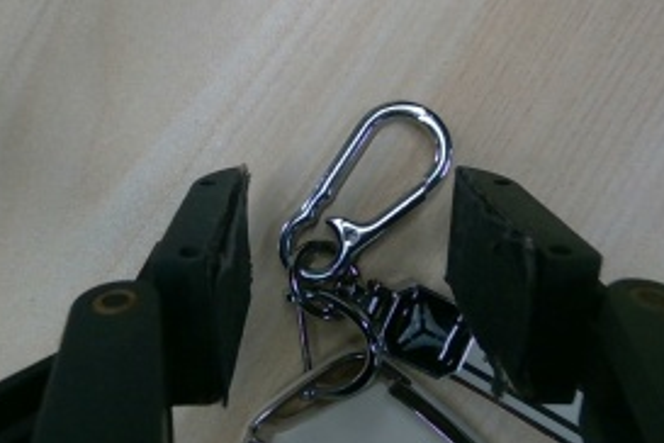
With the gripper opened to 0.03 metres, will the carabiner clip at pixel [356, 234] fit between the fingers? yes
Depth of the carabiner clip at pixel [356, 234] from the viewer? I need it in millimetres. approximately 115 millimetres
